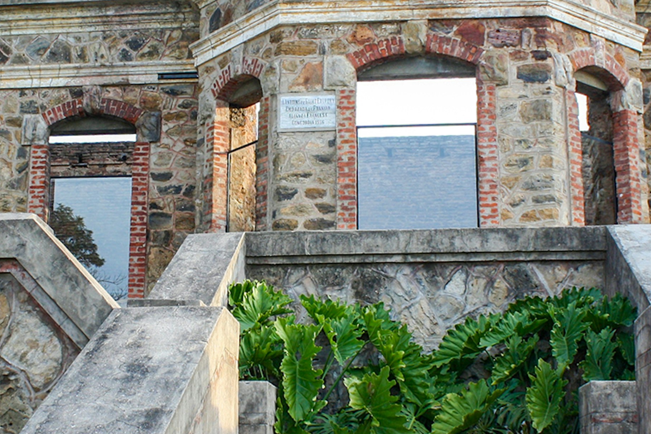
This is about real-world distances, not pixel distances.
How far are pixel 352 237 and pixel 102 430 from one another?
12.2ft

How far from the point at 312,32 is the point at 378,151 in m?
15.6

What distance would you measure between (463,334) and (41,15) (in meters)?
9.25

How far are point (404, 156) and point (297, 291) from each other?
2013 cm

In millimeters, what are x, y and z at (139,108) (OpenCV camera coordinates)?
(-2428, -1415, 13667)

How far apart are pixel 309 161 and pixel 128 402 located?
7.74 m

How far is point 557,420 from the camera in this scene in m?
5.80

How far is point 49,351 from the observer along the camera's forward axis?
5158 mm

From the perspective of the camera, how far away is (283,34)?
1195cm

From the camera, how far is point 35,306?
5195 mm

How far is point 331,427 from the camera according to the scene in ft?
19.6

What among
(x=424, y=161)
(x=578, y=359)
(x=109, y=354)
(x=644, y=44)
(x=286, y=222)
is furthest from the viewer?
(x=424, y=161)

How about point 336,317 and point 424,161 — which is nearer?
point 336,317

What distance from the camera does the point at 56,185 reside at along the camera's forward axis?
24320mm

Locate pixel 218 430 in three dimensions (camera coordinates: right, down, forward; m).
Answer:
(-0.48, 0.96, 4.72)

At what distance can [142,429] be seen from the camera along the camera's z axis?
12.5ft

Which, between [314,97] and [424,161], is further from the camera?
[424,161]

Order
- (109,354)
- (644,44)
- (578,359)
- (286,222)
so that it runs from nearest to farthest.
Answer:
(109,354) < (578,359) < (286,222) < (644,44)

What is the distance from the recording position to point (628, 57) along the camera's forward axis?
12887mm

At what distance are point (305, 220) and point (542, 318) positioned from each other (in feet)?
17.3

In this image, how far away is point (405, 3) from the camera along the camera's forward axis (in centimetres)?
1194

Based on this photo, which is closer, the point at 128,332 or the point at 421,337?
the point at 128,332

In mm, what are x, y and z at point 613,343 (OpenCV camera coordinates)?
(1599, 705, 6070)
